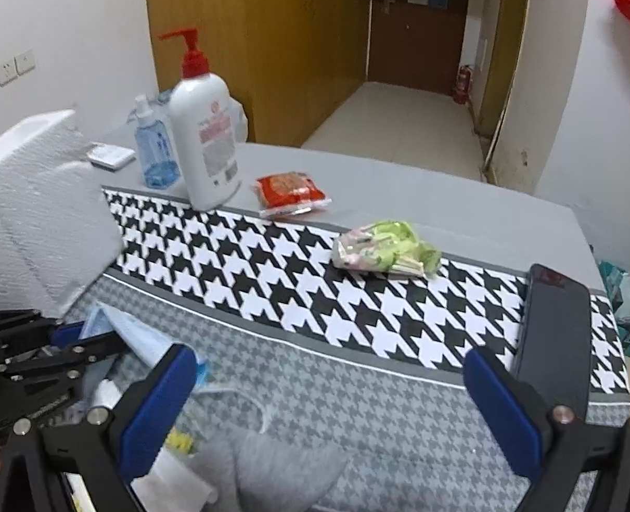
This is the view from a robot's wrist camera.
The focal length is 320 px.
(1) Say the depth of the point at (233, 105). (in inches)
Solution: 50 in
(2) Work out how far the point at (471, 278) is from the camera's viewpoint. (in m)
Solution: 0.27 m
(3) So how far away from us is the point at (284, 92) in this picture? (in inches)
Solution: 63 in
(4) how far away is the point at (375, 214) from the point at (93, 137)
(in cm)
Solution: 141 cm
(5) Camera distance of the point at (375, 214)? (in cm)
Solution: 33 cm
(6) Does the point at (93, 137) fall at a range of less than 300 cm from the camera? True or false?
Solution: true
